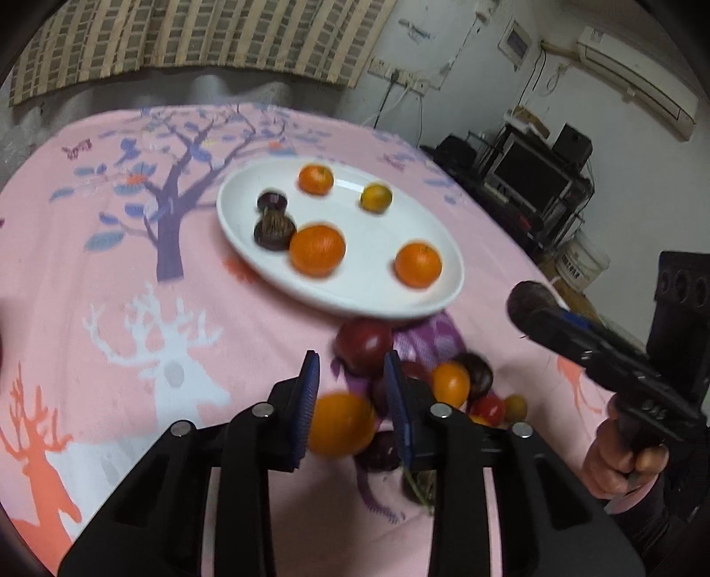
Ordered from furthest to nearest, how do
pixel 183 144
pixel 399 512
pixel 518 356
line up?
pixel 183 144
pixel 518 356
pixel 399 512

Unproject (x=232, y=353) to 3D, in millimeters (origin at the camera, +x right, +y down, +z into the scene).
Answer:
(-75, 38, 158)

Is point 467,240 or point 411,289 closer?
point 411,289

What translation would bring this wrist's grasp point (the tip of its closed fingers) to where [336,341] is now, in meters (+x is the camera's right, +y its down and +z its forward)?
(-0.010, -0.003, 0.045)

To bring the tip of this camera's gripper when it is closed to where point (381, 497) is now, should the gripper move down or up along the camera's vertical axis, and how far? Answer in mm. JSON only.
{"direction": "down", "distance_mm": 86}

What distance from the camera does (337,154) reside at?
1.492ft

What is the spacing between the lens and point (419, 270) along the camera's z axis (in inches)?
9.28

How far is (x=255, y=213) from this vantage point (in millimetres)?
246

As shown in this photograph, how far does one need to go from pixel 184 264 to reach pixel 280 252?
0.264 feet

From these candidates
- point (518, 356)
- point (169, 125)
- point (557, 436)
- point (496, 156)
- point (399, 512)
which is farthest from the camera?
point (496, 156)

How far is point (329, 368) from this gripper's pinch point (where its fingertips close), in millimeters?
51

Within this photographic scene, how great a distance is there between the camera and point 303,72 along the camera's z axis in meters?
0.666

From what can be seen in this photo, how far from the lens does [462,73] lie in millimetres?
973

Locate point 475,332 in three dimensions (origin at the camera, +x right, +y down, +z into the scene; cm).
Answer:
(12.7, 4.1, 25.8)

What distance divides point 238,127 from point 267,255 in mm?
347

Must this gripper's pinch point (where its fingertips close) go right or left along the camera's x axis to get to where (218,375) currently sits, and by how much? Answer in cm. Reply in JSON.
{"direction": "left", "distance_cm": 7.9}

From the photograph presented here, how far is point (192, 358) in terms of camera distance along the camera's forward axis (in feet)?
0.473

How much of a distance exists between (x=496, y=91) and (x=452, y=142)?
569 mm

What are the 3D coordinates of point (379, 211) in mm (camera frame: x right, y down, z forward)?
(35, -101, 328)

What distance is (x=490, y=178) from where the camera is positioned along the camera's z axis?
4.516ft

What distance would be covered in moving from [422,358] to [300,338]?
0.326 ft

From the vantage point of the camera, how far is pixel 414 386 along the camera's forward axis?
9.2 centimetres

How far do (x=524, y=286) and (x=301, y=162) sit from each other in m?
0.288

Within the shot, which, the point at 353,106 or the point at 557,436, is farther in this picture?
the point at 353,106

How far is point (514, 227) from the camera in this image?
0.926m

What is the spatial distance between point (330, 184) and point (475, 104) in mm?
1424

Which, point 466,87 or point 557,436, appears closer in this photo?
point 557,436
